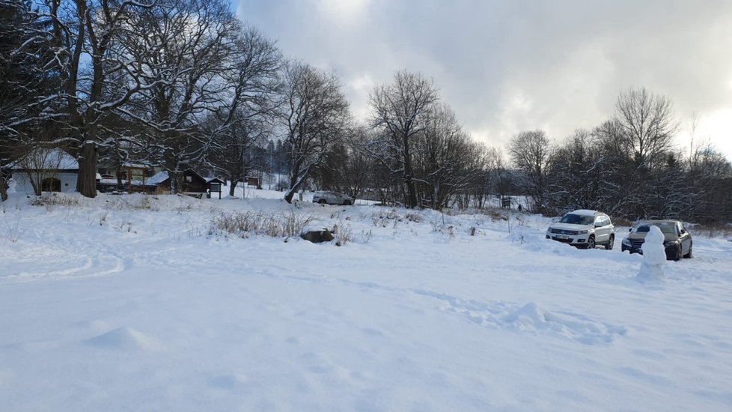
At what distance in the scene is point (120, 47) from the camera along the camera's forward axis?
19.6 meters

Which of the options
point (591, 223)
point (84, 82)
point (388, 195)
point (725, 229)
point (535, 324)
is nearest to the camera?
point (535, 324)

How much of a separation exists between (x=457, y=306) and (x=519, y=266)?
5.25 m

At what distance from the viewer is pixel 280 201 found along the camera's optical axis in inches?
1238

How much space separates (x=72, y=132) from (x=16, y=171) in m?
4.90

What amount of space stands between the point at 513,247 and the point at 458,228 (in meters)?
6.29

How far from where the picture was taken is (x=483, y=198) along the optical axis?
68062mm

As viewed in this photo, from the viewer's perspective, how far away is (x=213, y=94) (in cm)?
2647

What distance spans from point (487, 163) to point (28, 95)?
181 ft

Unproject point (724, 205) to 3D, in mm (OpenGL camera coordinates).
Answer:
(37549, 39, -38625)

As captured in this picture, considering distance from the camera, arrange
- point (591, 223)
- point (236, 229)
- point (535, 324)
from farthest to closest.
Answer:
point (591, 223) > point (236, 229) > point (535, 324)

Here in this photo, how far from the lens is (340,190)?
47812 mm

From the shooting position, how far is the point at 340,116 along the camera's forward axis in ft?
103

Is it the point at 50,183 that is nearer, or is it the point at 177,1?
the point at 50,183

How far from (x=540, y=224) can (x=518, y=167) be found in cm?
3298

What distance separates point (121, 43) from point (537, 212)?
46.0m

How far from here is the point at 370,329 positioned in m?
4.21

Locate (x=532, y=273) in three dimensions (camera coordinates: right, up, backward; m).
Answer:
(3.94, -1.60, -8.72)

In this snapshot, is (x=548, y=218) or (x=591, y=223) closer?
(x=591, y=223)

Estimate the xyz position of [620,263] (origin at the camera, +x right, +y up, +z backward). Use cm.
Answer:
(754, -170, -1094)

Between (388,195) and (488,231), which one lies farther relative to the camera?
(388,195)

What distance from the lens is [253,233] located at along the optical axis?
12281 mm

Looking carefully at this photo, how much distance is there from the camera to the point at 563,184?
4091 centimetres
